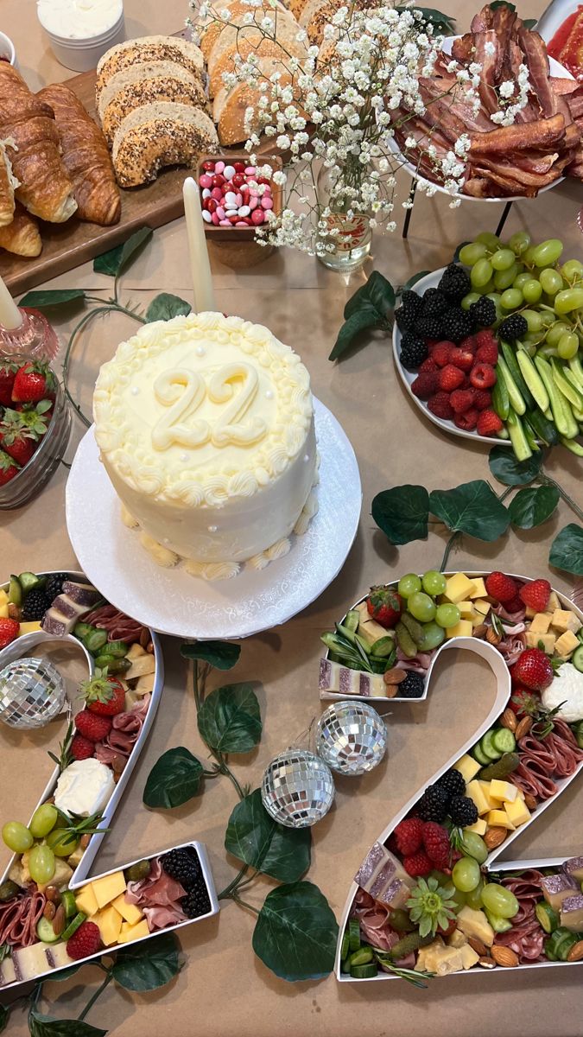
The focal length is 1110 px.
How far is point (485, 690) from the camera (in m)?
1.017
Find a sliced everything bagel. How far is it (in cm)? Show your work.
Pixel: (160, 141)
Edges: (113, 162), (210, 119)
Size in pixels = √((210 - 113)² + (162 - 119)²) = 106 px
Physical size ≈ 11.3 cm
Distance from the camera = focal length × physical size / size in pixels = 1110 × 11.3 / 106 = 118.3 cm
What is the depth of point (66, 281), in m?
1.211
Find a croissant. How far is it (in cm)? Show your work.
Pixel: (84, 156)
Edges: (57, 83), (109, 225)
Size in pixels = √((109 - 57)² + (225 - 83)²) = 151 px
Physical size ≈ 16.3 cm
Distance from the camera = focal length × physical size / size in pixels = 1110 × 16.3 / 151 = 119.8 cm
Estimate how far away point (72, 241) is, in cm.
120.3
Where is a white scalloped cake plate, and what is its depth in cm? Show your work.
Pixel: (220, 596)
Edges: (81, 563), (352, 538)
Size in pixels = √((352 - 81)² + (563 - 538)²) = 272 px
Physical size ≈ 23.5 cm
Distance from the camera = focal length × physical size / size in pixels = 1110 × 23.5 / 272 = 95.9 cm
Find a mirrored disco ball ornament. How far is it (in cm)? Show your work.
Pixel: (297, 788)
Edges: (295, 828), (299, 748)
Size in pixels = √((299 - 295)² + (828 - 748)²) = 80 px
Physical size ≈ 6.5 cm
Distance from the camera = focal length × physical size / size in pixels = 1110 × 6.5 / 80 = 90.2 cm
